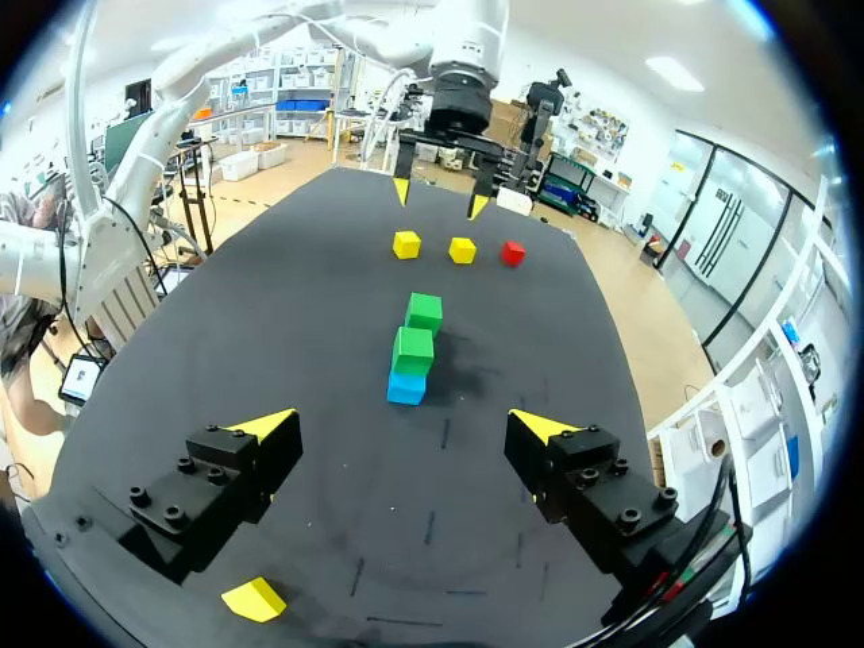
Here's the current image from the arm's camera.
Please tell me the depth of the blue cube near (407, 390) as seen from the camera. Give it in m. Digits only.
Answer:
0.244
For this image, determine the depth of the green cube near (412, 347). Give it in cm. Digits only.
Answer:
23.5
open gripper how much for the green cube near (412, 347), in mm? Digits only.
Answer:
33
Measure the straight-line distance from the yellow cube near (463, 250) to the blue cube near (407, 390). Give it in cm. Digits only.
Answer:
26.5
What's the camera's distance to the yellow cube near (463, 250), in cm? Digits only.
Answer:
43.3
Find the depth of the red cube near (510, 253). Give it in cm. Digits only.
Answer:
46.8
